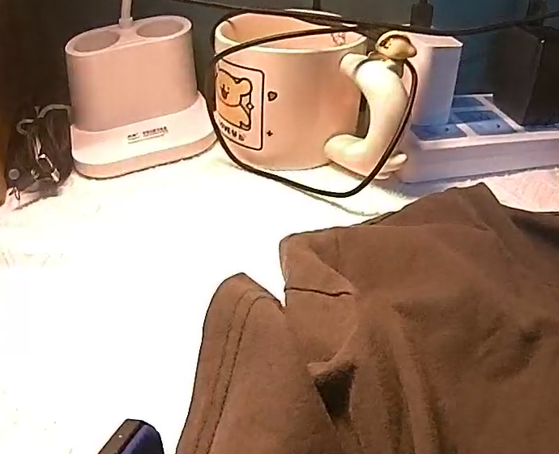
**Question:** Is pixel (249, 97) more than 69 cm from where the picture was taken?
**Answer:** No.

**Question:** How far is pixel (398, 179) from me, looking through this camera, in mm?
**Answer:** Around 301 mm.

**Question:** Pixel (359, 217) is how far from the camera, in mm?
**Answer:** Around 275 mm.

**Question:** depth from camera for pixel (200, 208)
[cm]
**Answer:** Around 28.2 cm.

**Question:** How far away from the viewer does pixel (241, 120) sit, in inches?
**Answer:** Around 11.8 in.

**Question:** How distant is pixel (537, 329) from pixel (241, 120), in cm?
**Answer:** Around 20.4 cm.

